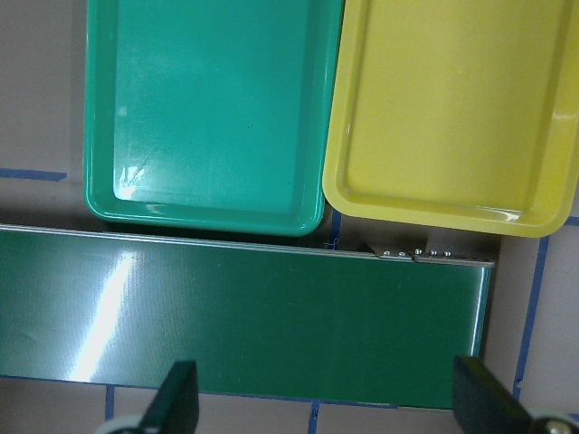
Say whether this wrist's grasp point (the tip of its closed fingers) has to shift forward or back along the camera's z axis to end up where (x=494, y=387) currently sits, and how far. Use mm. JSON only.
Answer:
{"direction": "back", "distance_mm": 39}

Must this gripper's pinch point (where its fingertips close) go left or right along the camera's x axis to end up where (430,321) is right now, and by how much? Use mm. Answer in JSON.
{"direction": "right", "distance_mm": 125}

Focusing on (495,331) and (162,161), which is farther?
(495,331)

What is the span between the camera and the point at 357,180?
1.518 ft

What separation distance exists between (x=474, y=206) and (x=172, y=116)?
0.345 m

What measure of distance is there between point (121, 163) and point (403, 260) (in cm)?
31.4

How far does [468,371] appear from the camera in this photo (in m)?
0.133

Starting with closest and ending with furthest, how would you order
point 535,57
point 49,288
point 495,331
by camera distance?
1. point 49,288
2. point 535,57
3. point 495,331

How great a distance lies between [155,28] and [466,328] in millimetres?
440

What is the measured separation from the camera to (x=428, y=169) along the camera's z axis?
461 mm

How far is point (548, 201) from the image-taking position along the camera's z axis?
0.451 meters

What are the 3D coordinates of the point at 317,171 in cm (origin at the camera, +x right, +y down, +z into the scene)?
(2.8, -4.8, 43.7)

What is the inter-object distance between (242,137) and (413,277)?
22.9 centimetres

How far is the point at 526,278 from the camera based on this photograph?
481 mm

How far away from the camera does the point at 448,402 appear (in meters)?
0.425

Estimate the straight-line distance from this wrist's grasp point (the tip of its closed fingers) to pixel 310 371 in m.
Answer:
0.277

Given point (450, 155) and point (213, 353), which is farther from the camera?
point (450, 155)

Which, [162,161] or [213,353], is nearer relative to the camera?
[213,353]

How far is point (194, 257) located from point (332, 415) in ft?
0.871

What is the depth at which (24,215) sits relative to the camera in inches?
18.43

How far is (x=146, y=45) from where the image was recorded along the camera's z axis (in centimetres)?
44.1

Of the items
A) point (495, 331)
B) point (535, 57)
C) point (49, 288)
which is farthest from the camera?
point (495, 331)

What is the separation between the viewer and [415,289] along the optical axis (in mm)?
408

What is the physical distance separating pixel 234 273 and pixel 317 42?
25.4 cm

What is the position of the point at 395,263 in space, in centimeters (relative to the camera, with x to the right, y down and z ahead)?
(10.0, 4.5, 40.5)

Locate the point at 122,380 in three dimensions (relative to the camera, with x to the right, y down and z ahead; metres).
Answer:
(-0.169, 0.164, 0.422)

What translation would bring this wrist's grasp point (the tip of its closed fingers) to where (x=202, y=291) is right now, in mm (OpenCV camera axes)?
(-98, 15, 249)
